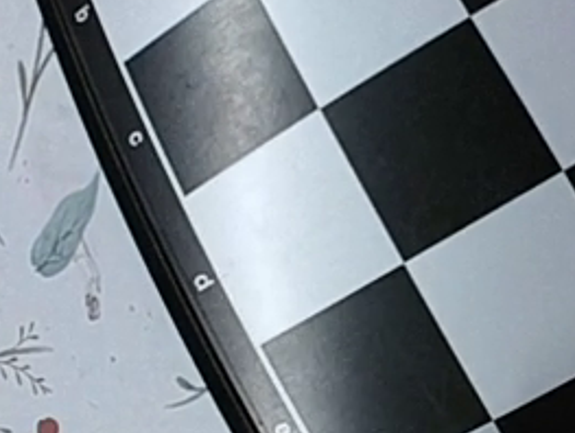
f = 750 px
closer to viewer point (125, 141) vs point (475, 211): Point (475, 211).
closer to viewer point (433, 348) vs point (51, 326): Point (433, 348).
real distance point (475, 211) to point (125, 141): 7 cm.
